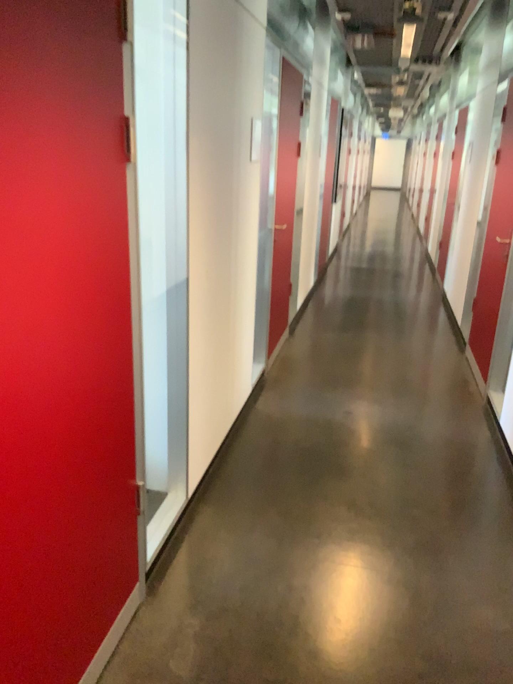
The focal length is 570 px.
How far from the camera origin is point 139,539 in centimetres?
196

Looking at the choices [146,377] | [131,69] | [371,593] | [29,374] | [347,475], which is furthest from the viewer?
[347,475]

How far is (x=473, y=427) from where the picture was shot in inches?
139

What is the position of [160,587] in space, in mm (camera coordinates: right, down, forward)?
(-354, 942, 2127)

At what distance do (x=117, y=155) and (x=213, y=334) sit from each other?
1.22 m

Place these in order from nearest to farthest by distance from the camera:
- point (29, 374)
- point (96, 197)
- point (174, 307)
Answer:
point (29, 374) → point (96, 197) → point (174, 307)

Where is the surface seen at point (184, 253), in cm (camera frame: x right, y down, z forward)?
(-25, -28, 202)

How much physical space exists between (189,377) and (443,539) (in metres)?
1.31

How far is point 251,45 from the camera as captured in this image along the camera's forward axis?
2.62 meters

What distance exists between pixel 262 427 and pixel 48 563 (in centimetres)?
207

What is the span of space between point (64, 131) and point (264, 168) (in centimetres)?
250

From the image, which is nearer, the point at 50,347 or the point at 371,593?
the point at 50,347

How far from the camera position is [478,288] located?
179 inches

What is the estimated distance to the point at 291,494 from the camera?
2.73 metres

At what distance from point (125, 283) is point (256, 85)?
4.98ft

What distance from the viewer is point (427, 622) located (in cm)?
201

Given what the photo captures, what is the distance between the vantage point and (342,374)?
425 centimetres

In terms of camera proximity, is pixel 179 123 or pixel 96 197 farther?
pixel 179 123

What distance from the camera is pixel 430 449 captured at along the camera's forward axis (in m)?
3.23

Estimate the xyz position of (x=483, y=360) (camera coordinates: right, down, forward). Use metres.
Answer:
(1.68, 0.19, 4.22)

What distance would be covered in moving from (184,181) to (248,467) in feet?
5.13

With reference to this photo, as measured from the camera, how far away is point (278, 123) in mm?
3682

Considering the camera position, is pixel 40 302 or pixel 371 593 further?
pixel 371 593
